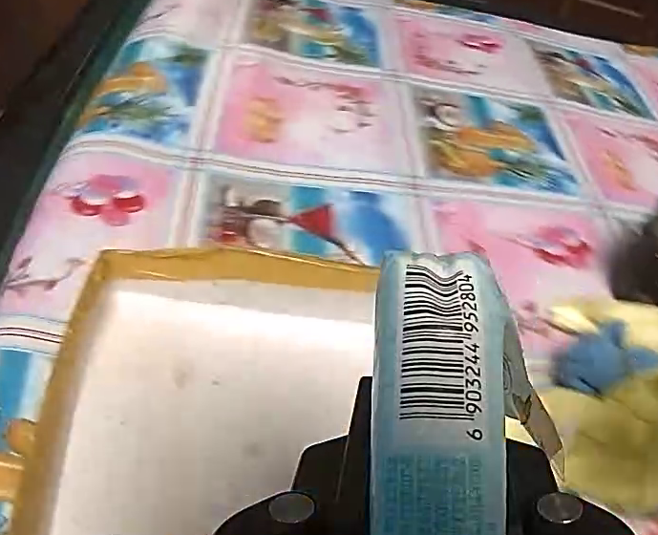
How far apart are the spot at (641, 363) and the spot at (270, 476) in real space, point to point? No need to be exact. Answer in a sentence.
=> Measured point to point, the spot at (641, 363) and the spot at (270, 476) are 203 millimetres apart.
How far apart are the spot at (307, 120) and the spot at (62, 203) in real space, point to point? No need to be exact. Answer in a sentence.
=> Measured point to point, the spot at (307, 120) and the spot at (62, 203) are 189 millimetres apart.
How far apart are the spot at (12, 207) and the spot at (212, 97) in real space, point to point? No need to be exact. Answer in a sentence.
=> Measured point to point, the spot at (12, 207) and the spot at (212, 97) are 168 millimetres apart.
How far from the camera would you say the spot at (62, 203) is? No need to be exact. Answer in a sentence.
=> The spot at (62, 203) lies at roughly 327 millimetres from the camera.
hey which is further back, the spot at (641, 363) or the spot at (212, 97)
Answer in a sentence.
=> Of the spot at (641, 363) and the spot at (212, 97), the more distant from the viewpoint is the spot at (212, 97).
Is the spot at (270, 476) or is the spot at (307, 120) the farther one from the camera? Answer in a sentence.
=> Between the spot at (307, 120) and the spot at (270, 476), the one that lies farther from the camera is the spot at (307, 120).
